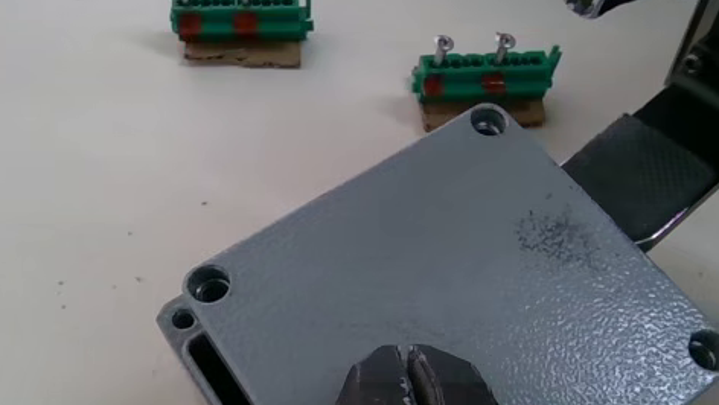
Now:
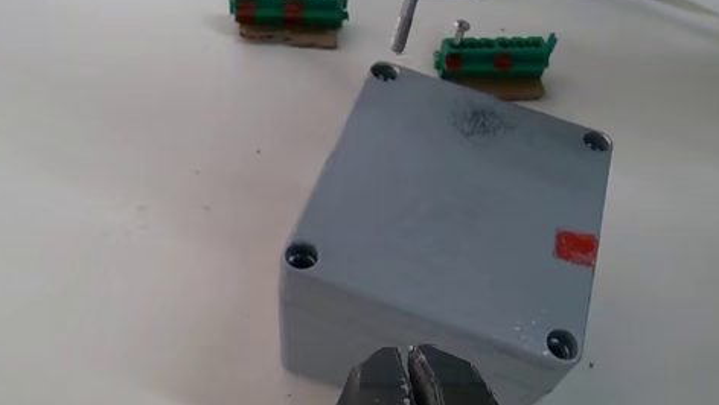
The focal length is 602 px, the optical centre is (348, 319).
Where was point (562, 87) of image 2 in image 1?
[566, 109]
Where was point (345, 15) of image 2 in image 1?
[308, 27]
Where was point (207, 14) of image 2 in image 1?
[146, 31]
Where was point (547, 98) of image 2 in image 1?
[548, 123]
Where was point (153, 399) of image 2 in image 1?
out of view
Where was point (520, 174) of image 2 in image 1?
[507, 271]
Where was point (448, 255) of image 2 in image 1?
hidden
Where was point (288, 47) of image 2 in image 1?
[242, 69]
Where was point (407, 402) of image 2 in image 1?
on the gripper
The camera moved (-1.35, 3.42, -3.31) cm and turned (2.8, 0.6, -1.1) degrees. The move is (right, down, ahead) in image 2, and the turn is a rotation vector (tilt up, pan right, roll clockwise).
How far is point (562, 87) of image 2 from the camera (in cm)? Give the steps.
Same point in image 1: (566, 109)
Lens distortion: small
Without the rotation = (566, 109) rotated by (-2.8, -0.6, 1.1) degrees = (559, 146)
Shift in y = 146 - 87 = 59 px
Pixels from centre = 146 - 319 = -173 px
Depth = (focal length · move down - pixels from centre · move ahead) / shift = (602 · 3.42 - (-173) · (-3.31)) / 59 = (2058.84 - 572.63) / 59 = 1486.21 / 59 = 25.2 cm
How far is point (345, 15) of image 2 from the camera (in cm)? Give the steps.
Same point in image 1: (308, 27)
Lens distortion: small
Without the rotation = (308, 27) rotated by (-2.8, -0.6, 1.1) degrees = (308, 62)
Shift in y = 62 - 15 = 47 px
Pixels from centre = 62 - 319 = -257 px
Depth = (focal length · move down - pixels from centre · move ahead) / shift = (602 · 3.42 - (-257) · (-3.31)) / 47 = (2058.84 - 850.67) / 47 = 1208.17 / 47 = 25.7 cm
